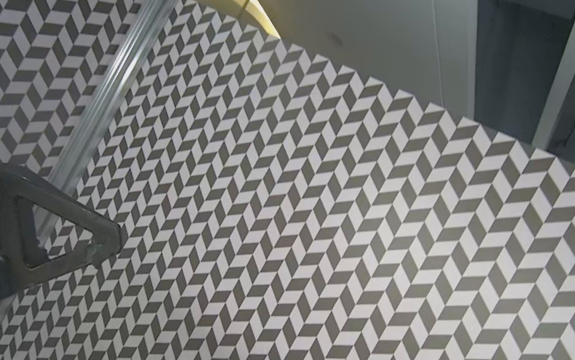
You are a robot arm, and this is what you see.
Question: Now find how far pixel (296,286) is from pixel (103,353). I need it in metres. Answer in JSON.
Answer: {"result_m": 0.331}

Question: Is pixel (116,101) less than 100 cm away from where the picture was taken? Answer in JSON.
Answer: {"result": true}

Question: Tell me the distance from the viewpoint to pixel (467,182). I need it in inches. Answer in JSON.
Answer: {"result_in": 19.3}

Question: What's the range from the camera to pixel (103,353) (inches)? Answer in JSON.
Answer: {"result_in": 23.5}

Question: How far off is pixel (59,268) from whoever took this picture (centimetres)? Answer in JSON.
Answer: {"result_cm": 21.7}

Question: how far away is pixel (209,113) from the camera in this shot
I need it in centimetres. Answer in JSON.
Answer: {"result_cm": 67.0}

